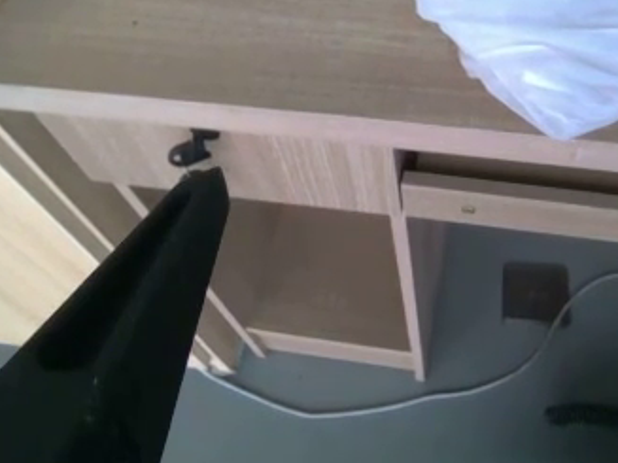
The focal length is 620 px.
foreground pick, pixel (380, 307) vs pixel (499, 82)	pixel (499, 82)
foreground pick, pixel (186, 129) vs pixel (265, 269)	pixel (186, 129)
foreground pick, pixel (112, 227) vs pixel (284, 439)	pixel (112, 227)
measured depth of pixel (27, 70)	437 mm
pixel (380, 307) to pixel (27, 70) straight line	581 mm
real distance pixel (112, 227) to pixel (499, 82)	433 mm
